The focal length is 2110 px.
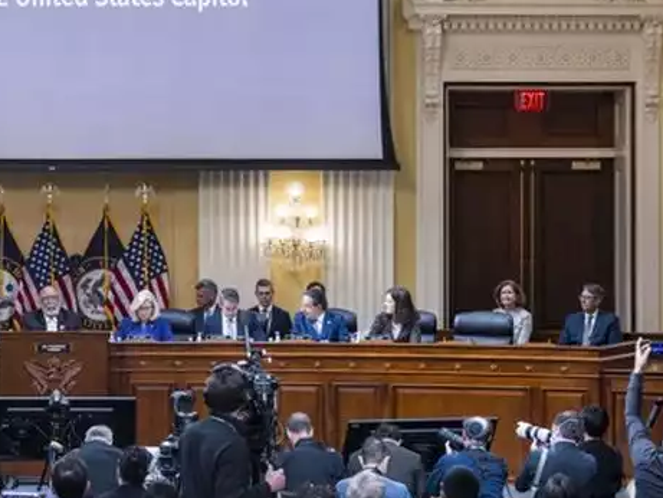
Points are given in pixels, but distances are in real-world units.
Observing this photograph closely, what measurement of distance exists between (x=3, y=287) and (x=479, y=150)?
435cm

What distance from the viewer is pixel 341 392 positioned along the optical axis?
15.3 m

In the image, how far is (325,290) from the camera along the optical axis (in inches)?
723

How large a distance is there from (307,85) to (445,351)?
144 inches

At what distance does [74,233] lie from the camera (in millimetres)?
18131

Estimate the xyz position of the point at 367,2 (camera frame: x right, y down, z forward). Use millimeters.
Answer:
(297, -2092, 18174)

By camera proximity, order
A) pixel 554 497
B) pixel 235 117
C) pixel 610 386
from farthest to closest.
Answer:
1. pixel 235 117
2. pixel 610 386
3. pixel 554 497

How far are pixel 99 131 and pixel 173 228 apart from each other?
1.07m

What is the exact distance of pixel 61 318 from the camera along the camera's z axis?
16143 mm

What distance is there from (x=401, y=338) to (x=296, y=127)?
3054mm

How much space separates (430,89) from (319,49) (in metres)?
1.04

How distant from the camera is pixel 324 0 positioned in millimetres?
18103

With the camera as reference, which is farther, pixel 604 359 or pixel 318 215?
pixel 318 215

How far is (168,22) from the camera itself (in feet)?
58.7

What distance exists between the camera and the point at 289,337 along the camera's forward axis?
15900 mm

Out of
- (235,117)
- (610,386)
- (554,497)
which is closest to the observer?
(554,497)

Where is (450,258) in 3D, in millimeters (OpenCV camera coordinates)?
(1039, 84, 18796)

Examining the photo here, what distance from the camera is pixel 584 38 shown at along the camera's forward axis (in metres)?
18.5

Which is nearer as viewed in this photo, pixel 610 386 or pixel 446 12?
pixel 610 386

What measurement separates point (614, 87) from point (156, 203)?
13.4ft

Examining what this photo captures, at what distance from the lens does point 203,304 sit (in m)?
15.9

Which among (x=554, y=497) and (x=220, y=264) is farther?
(x=220, y=264)

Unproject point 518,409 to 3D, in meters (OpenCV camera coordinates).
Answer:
(1.31, 1.13, 15.14)
